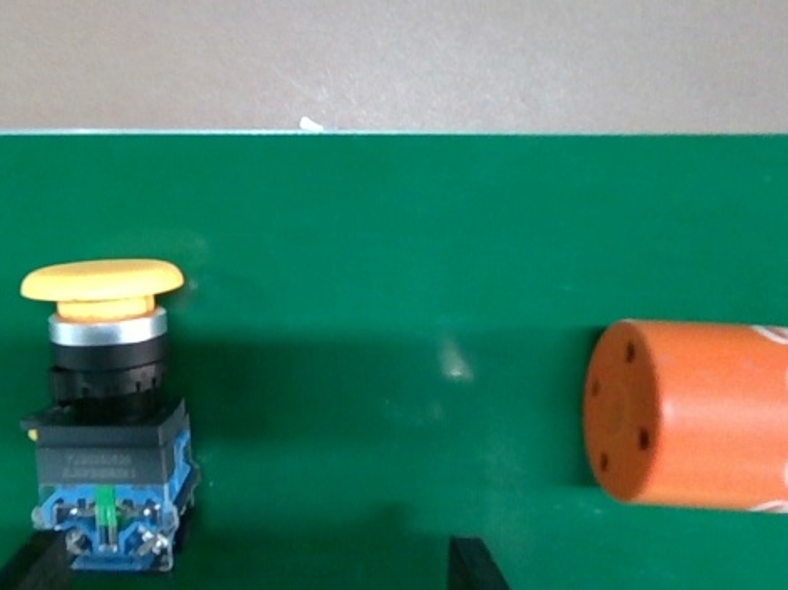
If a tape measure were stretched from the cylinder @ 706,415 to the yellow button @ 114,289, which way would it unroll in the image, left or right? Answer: left
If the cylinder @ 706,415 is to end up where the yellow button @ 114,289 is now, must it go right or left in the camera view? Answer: left
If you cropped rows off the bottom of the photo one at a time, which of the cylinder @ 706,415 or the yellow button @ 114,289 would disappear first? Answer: the cylinder
